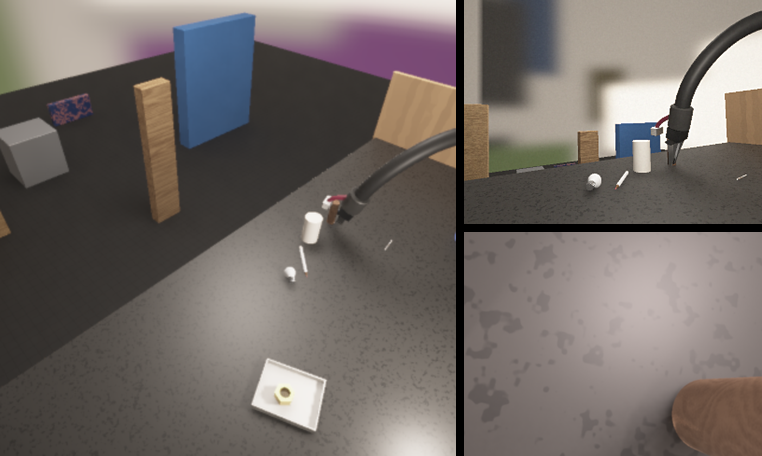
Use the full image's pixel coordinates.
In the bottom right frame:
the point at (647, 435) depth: 10cm
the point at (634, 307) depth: 11cm
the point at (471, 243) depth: 10cm
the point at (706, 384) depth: 9cm
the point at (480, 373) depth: 9cm
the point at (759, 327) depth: 12cm
